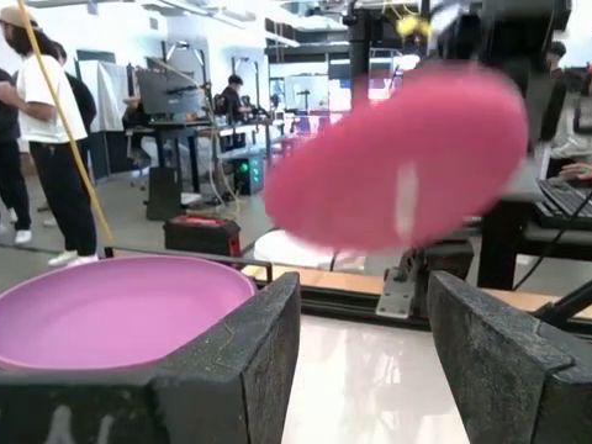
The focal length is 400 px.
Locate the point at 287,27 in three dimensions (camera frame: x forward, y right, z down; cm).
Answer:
(481.9, -8.9, -233.4)

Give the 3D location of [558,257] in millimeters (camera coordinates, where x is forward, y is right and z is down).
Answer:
(800, 557, 74)

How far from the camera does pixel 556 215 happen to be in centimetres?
81.5

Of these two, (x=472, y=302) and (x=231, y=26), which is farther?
(x=231, y=26)

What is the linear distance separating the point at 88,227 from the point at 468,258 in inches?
119.80

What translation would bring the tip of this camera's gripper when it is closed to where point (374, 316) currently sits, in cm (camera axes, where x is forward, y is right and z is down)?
(50.6, 10.4, 12.7)

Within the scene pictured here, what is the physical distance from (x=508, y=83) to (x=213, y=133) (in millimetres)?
4194

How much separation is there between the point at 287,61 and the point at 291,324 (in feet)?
16.967

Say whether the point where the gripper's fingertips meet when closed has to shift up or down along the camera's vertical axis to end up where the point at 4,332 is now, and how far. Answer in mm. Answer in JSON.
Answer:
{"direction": "down", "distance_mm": 58}

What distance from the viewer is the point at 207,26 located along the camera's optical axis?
191.17 inches

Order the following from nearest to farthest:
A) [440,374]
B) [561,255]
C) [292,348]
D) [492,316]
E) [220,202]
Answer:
[492,316], [292,348], [440,374], [561,255], [220,202]

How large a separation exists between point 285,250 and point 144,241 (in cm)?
211.8

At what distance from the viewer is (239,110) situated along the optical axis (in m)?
4.668

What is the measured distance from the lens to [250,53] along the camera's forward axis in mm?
4890

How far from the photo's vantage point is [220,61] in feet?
16.143

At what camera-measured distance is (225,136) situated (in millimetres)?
4556

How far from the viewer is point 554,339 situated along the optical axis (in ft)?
0.206

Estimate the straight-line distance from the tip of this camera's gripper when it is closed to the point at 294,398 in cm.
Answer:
40.8

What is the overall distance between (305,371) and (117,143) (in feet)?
17.468

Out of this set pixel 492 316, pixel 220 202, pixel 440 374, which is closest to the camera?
pixel 492 316

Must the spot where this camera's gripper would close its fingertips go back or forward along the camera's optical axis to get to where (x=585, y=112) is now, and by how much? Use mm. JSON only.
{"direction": "forward", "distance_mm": 196}

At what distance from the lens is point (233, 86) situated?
4.691 m

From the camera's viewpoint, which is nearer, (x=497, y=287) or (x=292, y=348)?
(x=292, y=348)

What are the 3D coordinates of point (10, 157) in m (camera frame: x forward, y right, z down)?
(3.326, -2.253, -0.513)

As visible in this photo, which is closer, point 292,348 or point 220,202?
point 292,348

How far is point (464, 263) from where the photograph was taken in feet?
1.857

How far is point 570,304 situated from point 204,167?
164.27 inches
